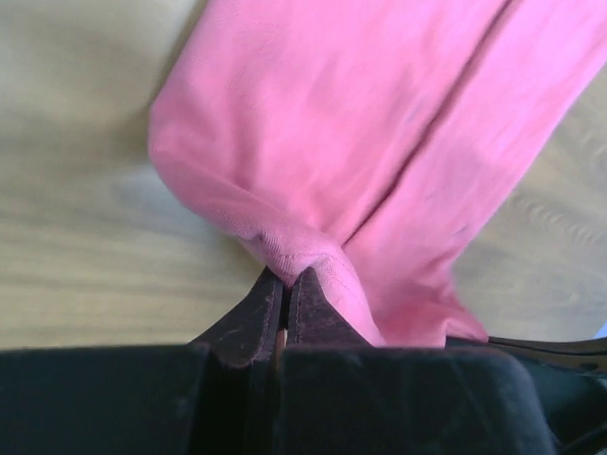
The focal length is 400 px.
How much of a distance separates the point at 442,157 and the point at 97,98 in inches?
7.80

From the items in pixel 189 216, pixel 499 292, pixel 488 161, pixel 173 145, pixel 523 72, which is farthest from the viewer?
pixel 499 292

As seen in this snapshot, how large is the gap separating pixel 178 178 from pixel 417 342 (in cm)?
16.9

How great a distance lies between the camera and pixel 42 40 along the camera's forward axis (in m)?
0.141

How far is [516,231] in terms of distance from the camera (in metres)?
0.355

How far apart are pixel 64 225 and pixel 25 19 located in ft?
0.265

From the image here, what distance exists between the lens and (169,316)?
8.85 inches

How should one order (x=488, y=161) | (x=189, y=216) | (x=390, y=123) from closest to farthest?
(x=189, y=216)
(x=390, y=123)
(x=488, y=161)

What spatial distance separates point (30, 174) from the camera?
0.159 meters

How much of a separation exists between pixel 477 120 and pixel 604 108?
0.156 metres

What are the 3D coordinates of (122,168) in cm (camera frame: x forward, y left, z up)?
(17.5, 7.9, 2.6)

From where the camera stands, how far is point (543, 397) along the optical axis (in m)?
0.221

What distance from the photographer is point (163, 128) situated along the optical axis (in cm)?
16.9

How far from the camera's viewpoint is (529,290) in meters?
0.429

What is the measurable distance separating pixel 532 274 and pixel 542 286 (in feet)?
0.137

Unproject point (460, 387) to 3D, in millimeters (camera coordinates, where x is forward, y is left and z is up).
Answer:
(32, -13, -13)

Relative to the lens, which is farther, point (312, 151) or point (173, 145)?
point (312, 151)

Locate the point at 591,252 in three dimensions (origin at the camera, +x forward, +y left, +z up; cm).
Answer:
(45.8, -33.7, -3.0)

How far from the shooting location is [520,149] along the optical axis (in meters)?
0.291

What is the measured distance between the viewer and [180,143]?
0.174 metres

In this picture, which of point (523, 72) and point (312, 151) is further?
point (523, 72)

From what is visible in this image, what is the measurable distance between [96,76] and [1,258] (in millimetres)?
88

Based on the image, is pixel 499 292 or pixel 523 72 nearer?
pixel 523 72
